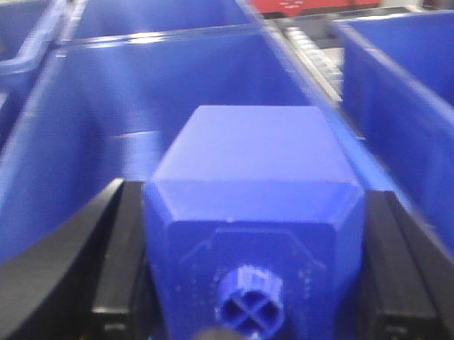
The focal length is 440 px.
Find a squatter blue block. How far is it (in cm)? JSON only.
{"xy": [253, 196], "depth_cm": 8.1}
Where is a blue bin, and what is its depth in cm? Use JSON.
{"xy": [441, 83], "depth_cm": 85.2}
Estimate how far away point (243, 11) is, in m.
0.849
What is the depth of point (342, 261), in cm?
8.0
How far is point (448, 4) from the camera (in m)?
1.180
